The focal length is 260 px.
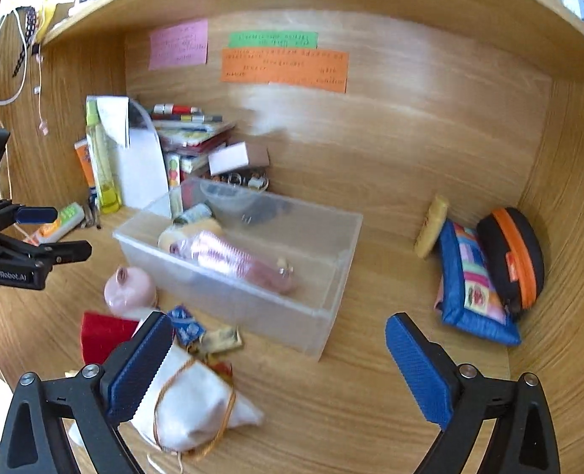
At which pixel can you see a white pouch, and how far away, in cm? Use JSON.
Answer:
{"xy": [193, 402], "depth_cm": 13.5}

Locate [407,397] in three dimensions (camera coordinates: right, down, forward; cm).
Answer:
(11.5, 15.5, 20.2)

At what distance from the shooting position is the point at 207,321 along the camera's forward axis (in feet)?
0.848

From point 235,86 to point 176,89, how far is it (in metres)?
0.133

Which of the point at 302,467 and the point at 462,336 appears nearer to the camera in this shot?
the point at 302,467

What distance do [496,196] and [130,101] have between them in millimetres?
544

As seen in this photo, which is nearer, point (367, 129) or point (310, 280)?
point (310, 280)

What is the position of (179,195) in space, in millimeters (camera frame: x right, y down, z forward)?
(-161, -61, 348)

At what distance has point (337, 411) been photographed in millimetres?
192

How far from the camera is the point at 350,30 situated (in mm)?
272

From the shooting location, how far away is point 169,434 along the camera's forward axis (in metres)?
0.125

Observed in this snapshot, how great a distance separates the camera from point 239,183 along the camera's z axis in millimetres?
388

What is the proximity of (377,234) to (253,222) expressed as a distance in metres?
0.204

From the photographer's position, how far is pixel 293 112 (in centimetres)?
37.4

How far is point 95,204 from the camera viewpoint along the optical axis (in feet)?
1.352

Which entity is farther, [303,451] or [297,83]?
[297,83]

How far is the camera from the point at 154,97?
425 millimetres

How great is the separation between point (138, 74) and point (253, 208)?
1.333 ft
